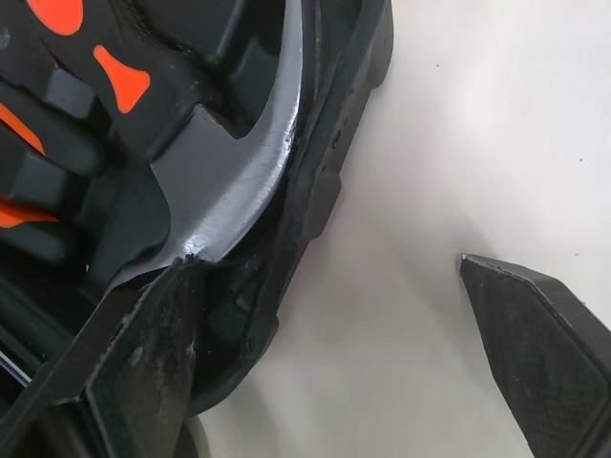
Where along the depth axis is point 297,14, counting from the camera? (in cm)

The depth is 7.9 centimetres.

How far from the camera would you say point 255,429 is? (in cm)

Roughly 12.6 centimetres from the viewpoint.

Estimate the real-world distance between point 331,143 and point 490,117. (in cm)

Just about 4.9 centimetres.

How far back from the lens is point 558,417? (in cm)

Estimated at 6.3 centimetres.

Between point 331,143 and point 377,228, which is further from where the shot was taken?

point 377,228

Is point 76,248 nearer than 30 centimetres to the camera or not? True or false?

true

